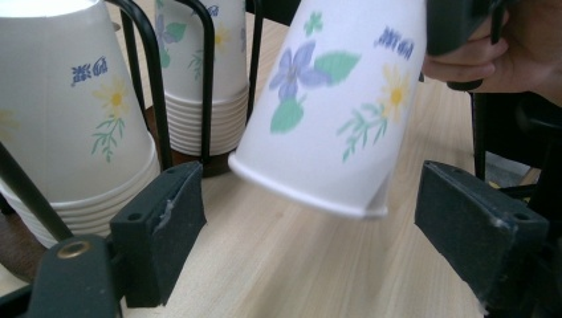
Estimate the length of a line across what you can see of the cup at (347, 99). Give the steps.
Real span ≈ 5.3 cm
Opposite edges: (268, 80), (409, 114)
Apparent span = sqrt((409 - 268)^2 + (114 - 80)^2) = 145 px
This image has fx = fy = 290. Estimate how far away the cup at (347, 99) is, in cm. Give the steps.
Distance from the camera = focal length * real span / apparent span = 290 * 5.3 / 145 = 10.6 cm
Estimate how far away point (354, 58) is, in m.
0.095
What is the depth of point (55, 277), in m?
0.053
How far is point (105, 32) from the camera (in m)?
0.112
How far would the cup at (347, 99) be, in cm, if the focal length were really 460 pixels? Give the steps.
Distance from the camera = focal length * real span / apparent span = 460 * 5.3 / 145 = 16.8 cm
